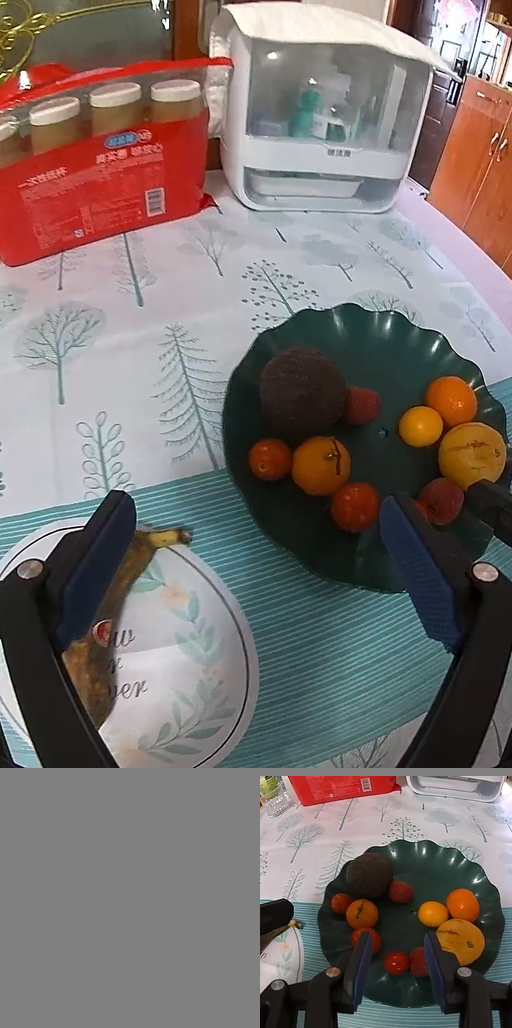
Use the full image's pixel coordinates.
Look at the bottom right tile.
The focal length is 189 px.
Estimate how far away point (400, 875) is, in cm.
28.2
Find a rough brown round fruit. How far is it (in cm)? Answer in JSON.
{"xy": [369, 875], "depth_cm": 22.8}
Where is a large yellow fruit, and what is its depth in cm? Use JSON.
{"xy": [462, 940], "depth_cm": 17.3}
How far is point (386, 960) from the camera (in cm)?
19.4
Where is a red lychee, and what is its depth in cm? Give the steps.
Pixel: (400, 891)
Edges: (389, 889), (413, 894)
Size in pixels = sqrt((413 - 389)^2 + (894 - 889)^2) = 25 px
Actual size: about 3.1 cm
Depth = focal length * actual size / size in pixels = 189 * 3.1 / 25 = 23.4 cm
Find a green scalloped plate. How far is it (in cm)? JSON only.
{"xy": [474, 872], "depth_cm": 26.1}
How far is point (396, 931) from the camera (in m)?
0.233
